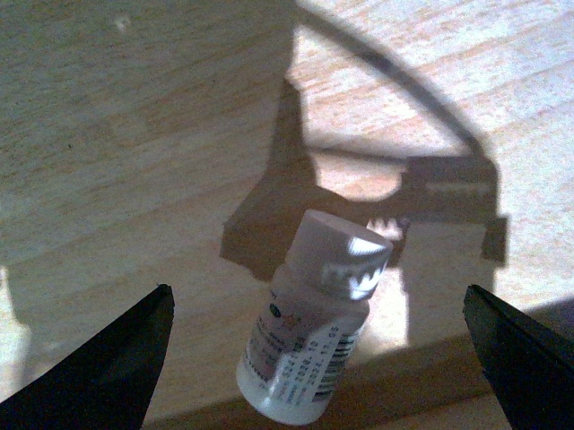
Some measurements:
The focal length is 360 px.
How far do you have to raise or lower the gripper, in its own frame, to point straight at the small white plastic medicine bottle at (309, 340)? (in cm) Should be 0.2 cm down.
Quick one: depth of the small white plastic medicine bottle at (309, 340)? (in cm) Maybe 9.0 cm.
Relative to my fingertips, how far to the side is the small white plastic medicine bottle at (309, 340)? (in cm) 0.2 cm to the left, approximately.
